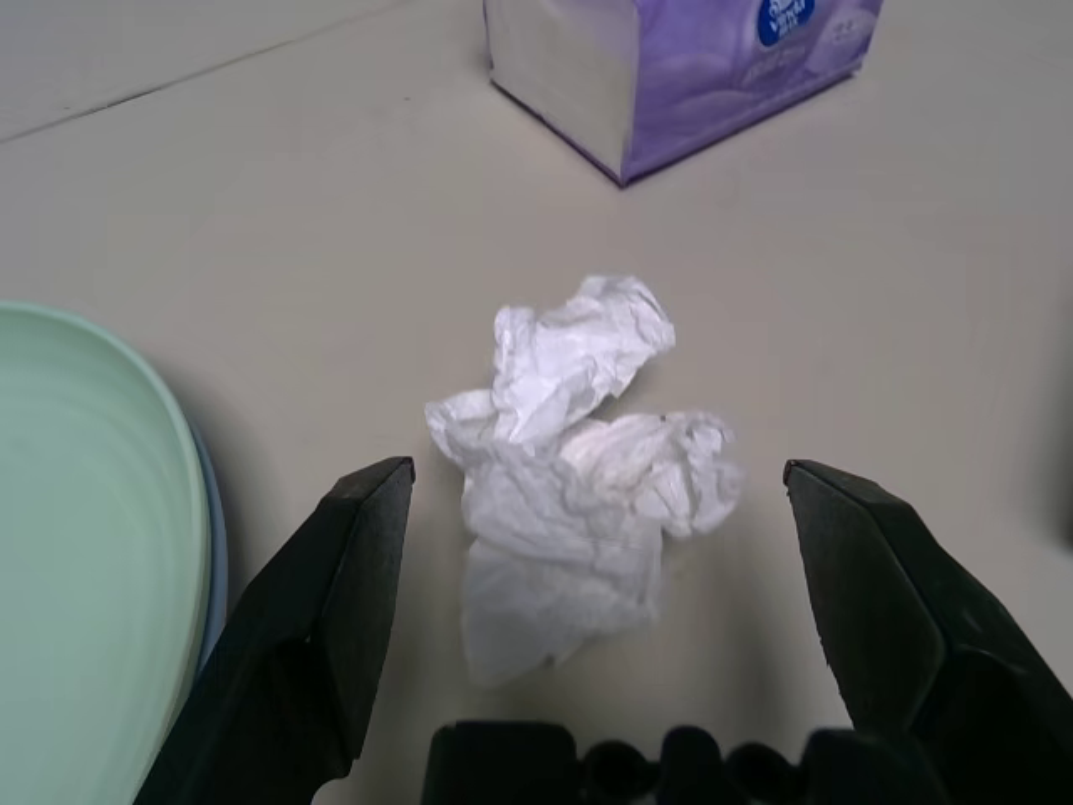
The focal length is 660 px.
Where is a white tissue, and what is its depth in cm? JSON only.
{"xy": [572, 498], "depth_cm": 12.7}
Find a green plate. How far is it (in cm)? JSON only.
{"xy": [103, 490], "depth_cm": 16.0}
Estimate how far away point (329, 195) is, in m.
0.247
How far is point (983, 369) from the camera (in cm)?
18.2
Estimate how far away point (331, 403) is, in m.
0.192
